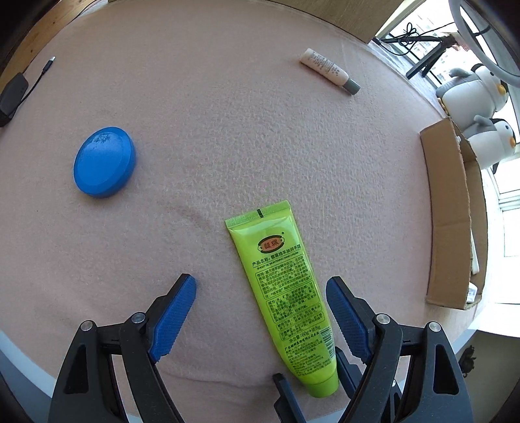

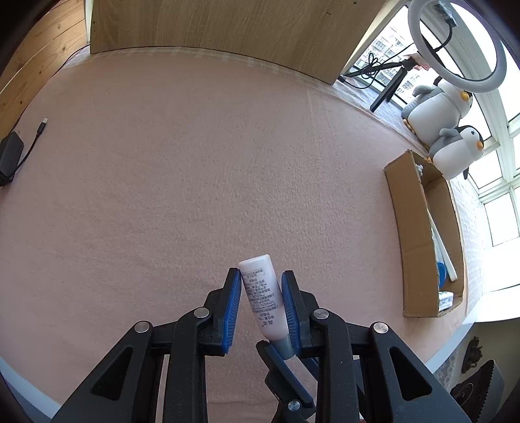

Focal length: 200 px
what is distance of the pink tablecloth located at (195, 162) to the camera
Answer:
approximately 204 mm
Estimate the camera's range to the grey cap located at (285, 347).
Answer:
approximately 108 mm
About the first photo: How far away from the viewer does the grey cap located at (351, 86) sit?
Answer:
approximately 172 mm
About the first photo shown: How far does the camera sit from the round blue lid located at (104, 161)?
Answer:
approximately 98 mm
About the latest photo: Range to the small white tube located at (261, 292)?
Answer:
approximately 113 mm
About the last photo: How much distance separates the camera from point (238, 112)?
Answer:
approximately 242 mm
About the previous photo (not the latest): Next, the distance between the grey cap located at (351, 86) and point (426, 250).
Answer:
approximately 218 mm
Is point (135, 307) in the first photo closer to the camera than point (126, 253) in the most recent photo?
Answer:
yes
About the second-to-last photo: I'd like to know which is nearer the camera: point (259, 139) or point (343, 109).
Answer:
point (259, 139)
